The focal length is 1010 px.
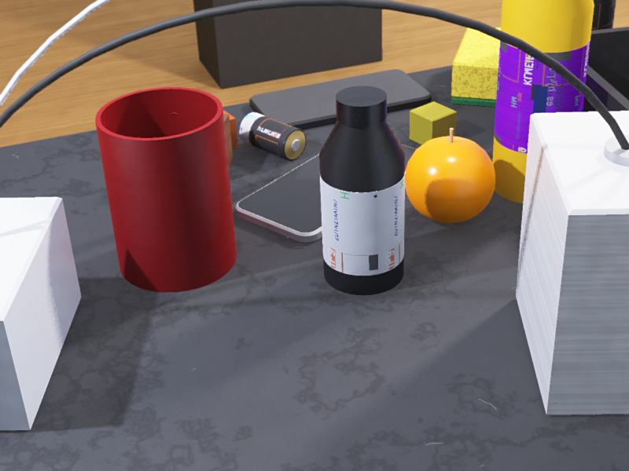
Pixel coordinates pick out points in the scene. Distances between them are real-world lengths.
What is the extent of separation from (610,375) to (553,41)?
24.3 cm

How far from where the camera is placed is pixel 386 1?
455 millimetres

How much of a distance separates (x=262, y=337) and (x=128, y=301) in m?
0.096

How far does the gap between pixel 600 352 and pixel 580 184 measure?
8.7 centimetres

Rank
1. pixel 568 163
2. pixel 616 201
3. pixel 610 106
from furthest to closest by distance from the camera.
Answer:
1. pixel 610 106
2. pixel 568 163
3. pixel 616 201

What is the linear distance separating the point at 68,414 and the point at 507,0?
1.260ft

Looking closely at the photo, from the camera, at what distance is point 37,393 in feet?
1.794

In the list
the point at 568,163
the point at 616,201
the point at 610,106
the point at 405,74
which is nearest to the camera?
the point at 616,201

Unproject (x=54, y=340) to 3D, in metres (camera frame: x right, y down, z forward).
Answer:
(-0.150, 0.061, 0.580)

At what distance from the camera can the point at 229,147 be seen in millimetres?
782

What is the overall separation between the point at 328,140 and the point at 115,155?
0.127m

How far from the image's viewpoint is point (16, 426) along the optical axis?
1.748ft

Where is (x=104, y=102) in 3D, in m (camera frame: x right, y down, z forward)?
(-0.574, -0.364, 2.745)

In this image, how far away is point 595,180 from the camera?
0.488 metres

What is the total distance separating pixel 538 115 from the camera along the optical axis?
21.79 inches

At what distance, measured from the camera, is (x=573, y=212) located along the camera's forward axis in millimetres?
465

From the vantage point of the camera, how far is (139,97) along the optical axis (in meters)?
0.648

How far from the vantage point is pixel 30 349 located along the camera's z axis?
1.760 feet

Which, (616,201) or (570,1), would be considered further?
(570,1)

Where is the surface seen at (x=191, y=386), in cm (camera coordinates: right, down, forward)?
(-6.9, 8.5, 56.2)

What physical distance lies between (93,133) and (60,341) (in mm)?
301

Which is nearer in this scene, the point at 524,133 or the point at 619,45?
the point at 524,133

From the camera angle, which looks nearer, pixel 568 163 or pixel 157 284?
pixel 568 163
